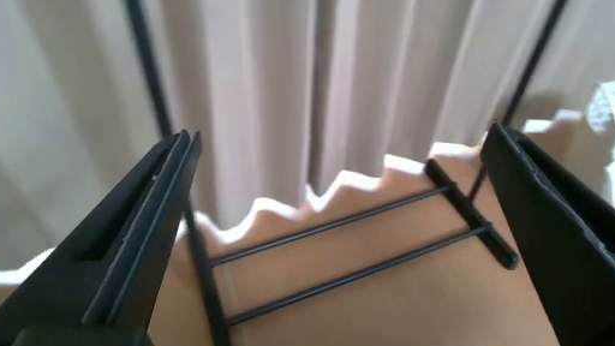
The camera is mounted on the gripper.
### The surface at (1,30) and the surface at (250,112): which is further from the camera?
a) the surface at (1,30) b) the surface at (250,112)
b) the surface at (250,112)

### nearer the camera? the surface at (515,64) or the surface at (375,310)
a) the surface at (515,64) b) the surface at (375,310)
b) the surface at (375,310)

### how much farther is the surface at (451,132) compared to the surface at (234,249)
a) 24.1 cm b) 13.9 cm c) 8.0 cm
a) 24.1 cm

